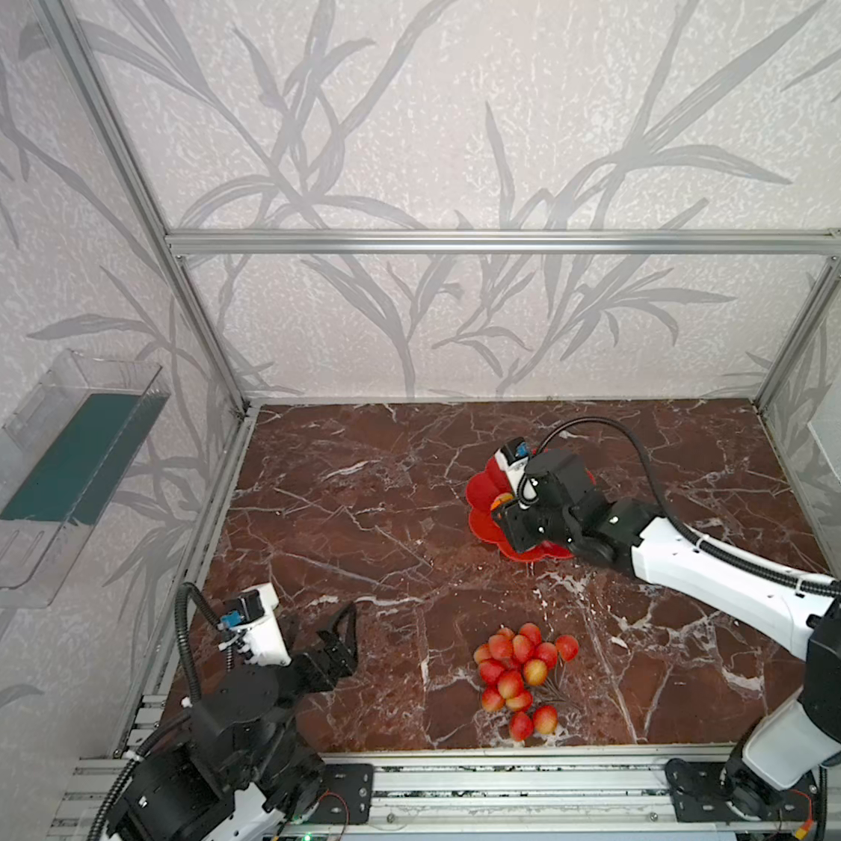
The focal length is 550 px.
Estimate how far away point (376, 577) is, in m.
0.966
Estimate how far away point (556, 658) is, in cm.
85.7
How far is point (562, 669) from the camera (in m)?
0.867
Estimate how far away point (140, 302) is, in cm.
92.6
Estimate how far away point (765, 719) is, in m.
0.617
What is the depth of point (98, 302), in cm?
82.8
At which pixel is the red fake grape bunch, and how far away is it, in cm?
(512, 662), 83.1 cm
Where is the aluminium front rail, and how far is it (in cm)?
(410, 791), 76.6 cm
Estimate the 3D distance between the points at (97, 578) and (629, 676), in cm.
82.8
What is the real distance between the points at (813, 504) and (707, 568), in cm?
74.8
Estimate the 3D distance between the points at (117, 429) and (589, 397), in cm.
89.6
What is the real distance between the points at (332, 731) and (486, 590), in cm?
31.9
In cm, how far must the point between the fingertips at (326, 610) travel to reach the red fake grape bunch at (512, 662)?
29.7
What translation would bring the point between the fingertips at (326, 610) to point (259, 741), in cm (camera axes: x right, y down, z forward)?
-1.2, 7.1, -18.8
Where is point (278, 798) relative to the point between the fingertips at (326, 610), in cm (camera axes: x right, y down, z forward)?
-3.2, 19.1, -8.3
